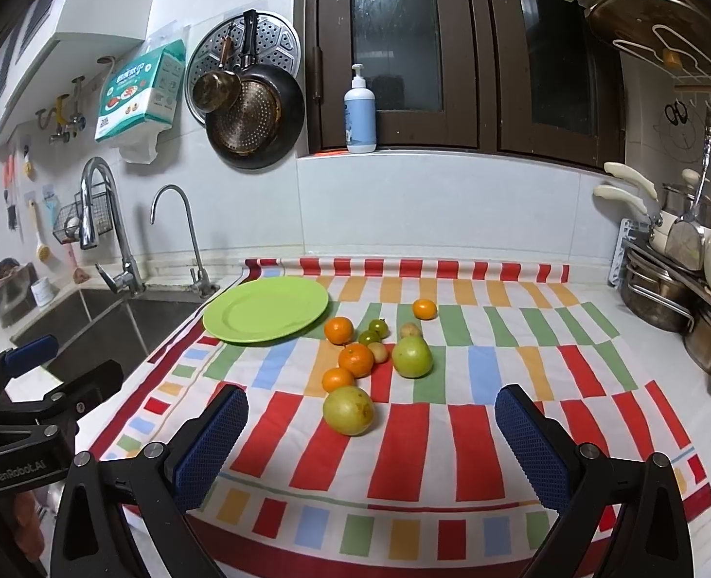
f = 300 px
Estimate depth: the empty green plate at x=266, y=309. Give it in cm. 51.0 cm.
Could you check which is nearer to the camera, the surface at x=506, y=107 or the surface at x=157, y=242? The surface at x=506, y=107.
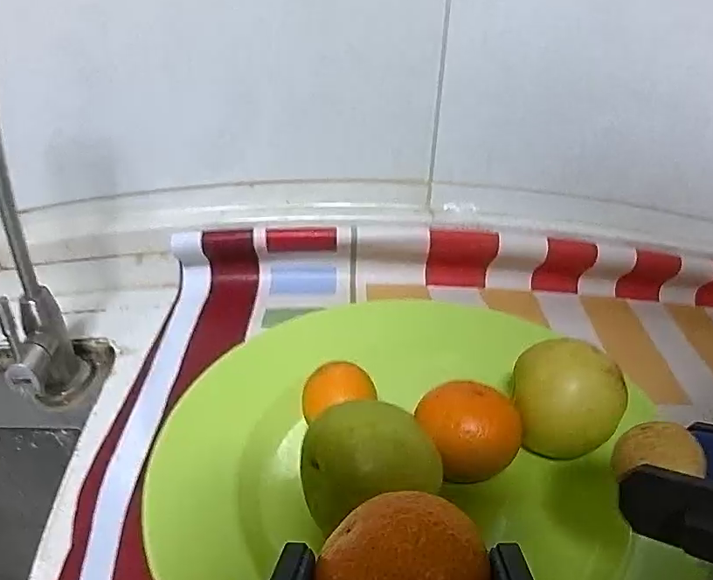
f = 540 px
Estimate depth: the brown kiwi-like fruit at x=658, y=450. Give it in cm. 13.0 cm.
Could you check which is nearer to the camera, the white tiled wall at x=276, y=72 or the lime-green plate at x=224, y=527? The lime-green plate.
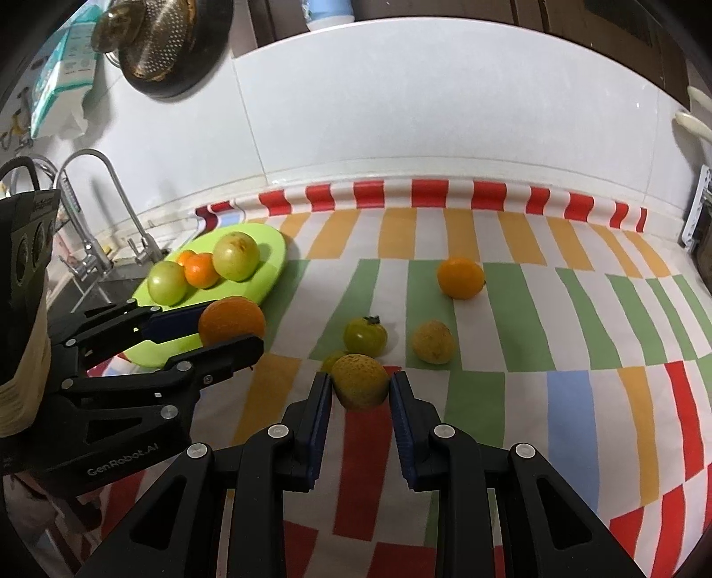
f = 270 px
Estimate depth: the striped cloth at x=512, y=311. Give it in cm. 19.2 cm.
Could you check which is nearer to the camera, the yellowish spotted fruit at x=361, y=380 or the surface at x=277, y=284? The yellowish spotted fruit at x=361, y=380.
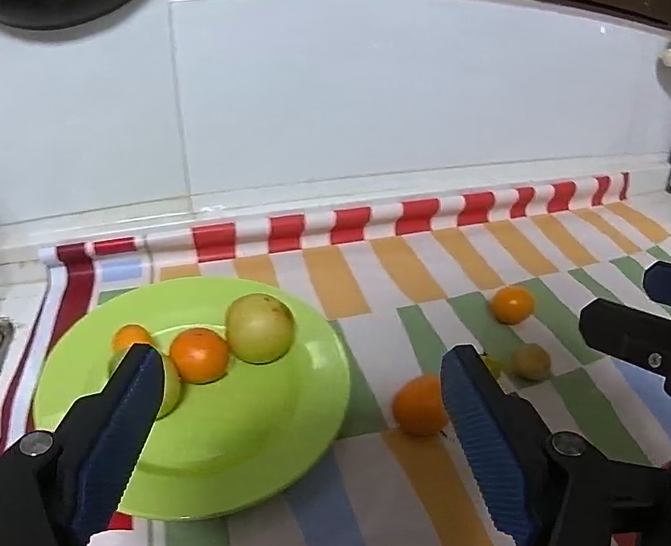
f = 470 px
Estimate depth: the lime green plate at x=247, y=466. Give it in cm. 25.5 cm.
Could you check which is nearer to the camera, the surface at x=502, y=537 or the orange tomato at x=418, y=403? The surface at x=502, y=537.
